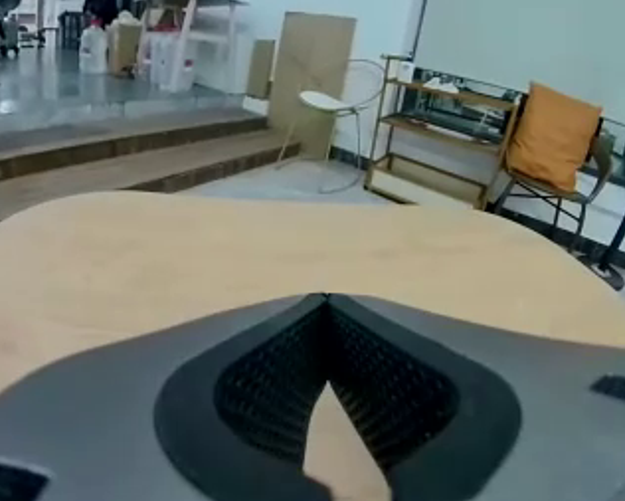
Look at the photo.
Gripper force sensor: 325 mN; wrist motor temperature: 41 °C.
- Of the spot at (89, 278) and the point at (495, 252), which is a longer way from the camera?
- The point at (495, 252)
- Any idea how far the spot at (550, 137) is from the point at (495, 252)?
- 44.8 in
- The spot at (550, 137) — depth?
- 44.1 in
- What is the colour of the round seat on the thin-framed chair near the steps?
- The seat is white.
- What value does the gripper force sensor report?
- 325 mN
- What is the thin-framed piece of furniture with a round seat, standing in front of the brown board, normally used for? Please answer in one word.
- Sitting
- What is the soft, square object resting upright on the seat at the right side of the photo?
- It is a cushion.
